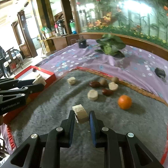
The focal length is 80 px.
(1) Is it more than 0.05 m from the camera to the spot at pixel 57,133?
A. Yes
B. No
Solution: A. Yes
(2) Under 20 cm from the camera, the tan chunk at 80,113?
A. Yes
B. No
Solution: A. Yes
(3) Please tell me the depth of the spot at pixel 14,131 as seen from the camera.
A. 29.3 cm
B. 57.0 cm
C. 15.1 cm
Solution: C. 15.1 cm
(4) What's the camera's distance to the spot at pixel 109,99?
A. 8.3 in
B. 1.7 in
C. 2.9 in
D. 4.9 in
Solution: A. 8.3 in
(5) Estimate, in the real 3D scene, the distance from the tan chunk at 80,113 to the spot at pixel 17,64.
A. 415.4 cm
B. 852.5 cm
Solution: A. 415.4 cm
